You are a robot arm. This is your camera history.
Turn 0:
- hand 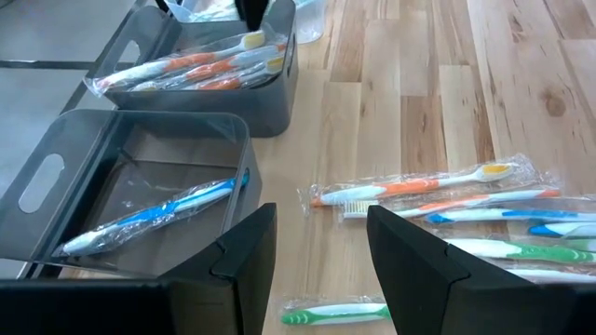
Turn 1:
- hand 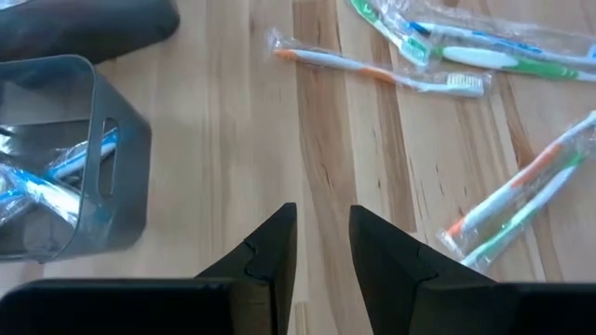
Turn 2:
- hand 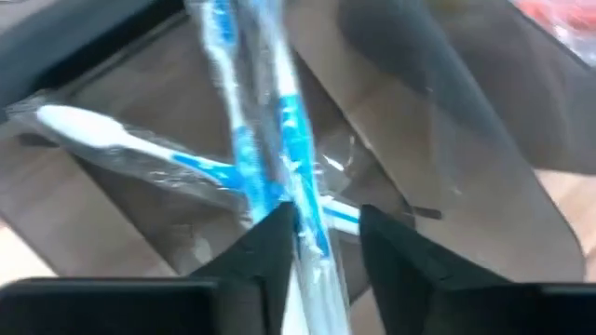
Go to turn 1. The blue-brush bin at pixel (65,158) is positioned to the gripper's left.
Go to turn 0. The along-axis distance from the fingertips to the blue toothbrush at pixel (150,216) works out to 6 in.
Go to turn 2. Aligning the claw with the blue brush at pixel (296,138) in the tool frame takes 0 in left and 1 in up.
